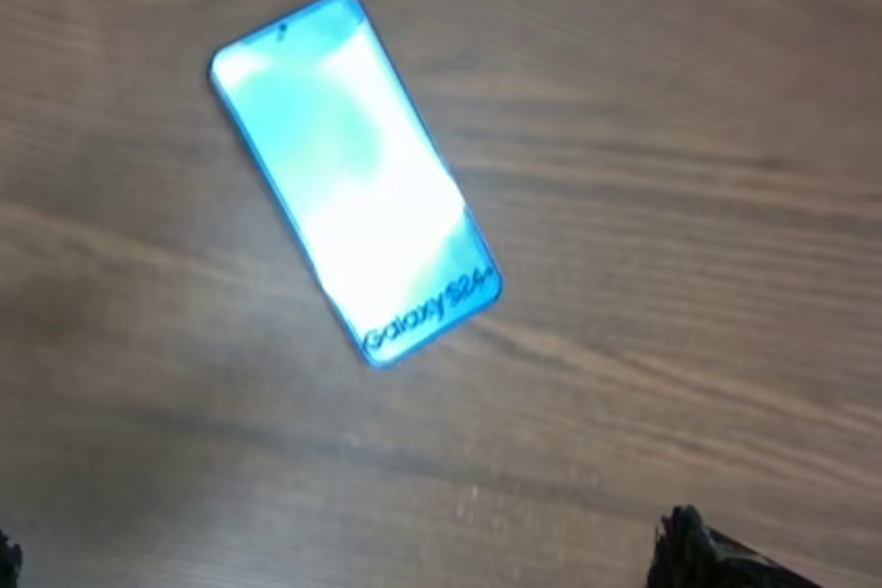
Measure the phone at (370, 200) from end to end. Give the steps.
Actual span ≈ 15.4 cm
Edges: (275, 22), (440, 330)
Span in pixels = √((440 − 275)² + (330 − 22)²) = 349 px
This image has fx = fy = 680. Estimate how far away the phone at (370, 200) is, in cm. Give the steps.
Distance from the camera = focal length × actual span / span in pixels = 680 × 15.4 / 349 = 30.0 cm
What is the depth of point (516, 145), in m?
0.328
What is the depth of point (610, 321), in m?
0.342
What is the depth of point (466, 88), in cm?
32.2
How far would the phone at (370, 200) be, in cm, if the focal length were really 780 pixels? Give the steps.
Distance from the camera = focal length × actual span / span in pixels = 780 × 15.4 / 349 = 34.4 cm
